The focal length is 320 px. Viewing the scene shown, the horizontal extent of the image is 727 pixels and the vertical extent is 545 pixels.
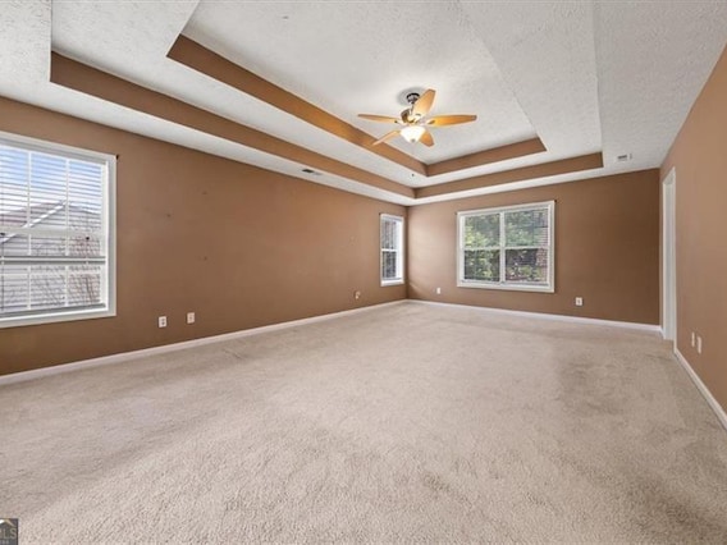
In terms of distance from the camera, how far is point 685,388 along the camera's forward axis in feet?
8.65

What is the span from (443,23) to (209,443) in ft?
10.4

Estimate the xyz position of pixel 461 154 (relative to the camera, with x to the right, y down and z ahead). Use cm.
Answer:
(156, -191, 520)

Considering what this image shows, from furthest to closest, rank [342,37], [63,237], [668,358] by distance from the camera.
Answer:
[668,358] → [63,237] → [342,37]

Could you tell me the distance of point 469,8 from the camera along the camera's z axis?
6.01ft

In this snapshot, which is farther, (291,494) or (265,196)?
(265,196)

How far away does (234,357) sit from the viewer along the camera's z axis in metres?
3.32

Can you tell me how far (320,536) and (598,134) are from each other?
4802 millimetres

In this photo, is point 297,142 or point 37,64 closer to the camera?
point 37,64

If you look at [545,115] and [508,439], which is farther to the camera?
[545,115]

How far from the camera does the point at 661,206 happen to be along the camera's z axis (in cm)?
456

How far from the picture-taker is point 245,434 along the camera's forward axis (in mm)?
1862

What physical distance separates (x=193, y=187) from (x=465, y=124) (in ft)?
11.3

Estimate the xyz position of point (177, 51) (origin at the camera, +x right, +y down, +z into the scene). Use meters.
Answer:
(-1.41, -1.67, 2.32)

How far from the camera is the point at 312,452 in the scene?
1713mm

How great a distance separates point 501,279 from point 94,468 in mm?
6144

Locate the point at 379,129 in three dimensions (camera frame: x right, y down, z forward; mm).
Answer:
(189, -1851, 4121)

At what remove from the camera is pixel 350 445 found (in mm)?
1780

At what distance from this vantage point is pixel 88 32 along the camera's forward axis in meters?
2.05

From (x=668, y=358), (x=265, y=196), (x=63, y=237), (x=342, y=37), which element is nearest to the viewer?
(x=342, y=37)

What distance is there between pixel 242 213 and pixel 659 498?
443 centimetres

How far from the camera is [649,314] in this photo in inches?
187

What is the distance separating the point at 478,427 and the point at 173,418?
1959 millimetres
